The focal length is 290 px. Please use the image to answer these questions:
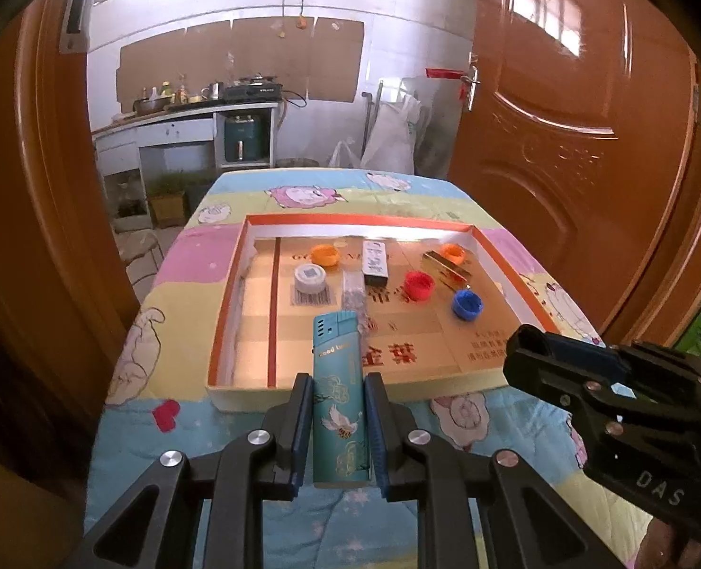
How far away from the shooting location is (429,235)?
0.375 metres

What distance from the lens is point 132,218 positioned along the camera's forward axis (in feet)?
4.955

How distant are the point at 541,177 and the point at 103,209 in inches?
34.67

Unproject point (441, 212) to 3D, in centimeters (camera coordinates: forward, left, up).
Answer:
(48.8, -16.0, 12.9)

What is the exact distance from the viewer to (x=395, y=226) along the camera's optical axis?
363 millimetres

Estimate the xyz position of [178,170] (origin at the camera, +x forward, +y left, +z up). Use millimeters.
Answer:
(1613, 1144, 799)

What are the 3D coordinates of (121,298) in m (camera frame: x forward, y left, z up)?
(0.203, 0.207, -0.008)

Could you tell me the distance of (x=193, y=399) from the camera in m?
0.170

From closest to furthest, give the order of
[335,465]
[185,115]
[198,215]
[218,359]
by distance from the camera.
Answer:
[335,465], [218,359], [198,215], [185,115]

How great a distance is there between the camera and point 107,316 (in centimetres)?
17.8

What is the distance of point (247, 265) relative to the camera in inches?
11.55

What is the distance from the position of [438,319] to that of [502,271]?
0.125 m

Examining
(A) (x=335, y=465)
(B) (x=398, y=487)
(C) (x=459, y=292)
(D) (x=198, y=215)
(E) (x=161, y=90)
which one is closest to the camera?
(B) (x=398, y=487)

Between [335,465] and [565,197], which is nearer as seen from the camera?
[335,465]

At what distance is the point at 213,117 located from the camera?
1.253m

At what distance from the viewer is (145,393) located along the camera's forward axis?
16.3cm

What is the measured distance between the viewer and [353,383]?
0.115 metres

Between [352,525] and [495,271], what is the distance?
0.312 metres

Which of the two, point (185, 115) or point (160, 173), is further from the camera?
point (160, 173)

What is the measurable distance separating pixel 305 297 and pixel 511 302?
0.229 m

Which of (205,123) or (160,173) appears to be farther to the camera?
(160,173)

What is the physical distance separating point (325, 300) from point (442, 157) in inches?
60.89

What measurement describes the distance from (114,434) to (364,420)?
0.585ft
